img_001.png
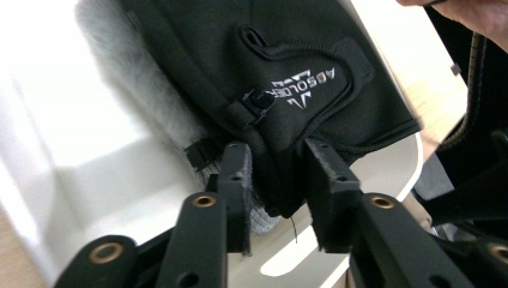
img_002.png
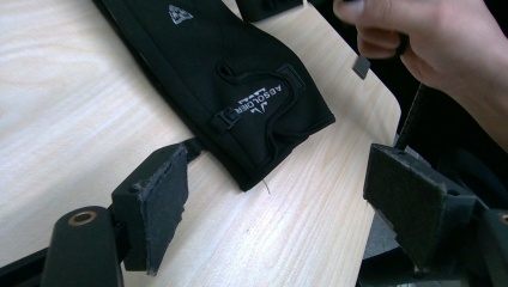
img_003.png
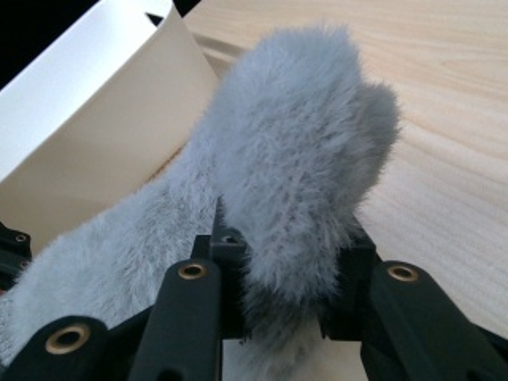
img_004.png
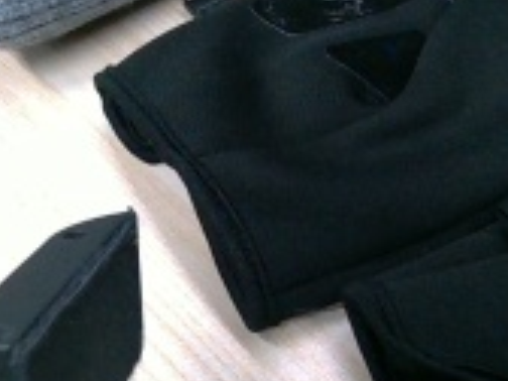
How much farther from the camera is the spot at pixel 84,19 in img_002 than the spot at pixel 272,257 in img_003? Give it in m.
0.090 meters

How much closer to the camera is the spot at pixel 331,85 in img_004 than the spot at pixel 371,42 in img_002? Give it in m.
0.038 meters

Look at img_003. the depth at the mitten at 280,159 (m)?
0.078 meters

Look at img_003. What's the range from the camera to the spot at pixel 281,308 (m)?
0.080 meters

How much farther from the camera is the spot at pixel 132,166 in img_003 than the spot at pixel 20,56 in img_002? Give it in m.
0.150 meters

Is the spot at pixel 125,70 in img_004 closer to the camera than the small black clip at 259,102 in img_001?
No

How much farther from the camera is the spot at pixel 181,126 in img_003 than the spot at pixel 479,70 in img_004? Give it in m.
0.147 meters

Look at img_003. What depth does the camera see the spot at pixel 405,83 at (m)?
0.241 meters

